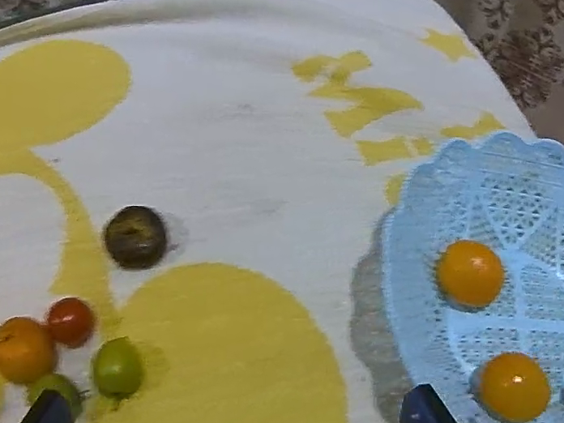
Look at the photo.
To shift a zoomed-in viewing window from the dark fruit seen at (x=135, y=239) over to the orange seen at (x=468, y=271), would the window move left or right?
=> right
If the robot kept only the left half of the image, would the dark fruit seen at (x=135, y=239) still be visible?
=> yes
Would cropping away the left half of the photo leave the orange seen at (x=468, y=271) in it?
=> yes
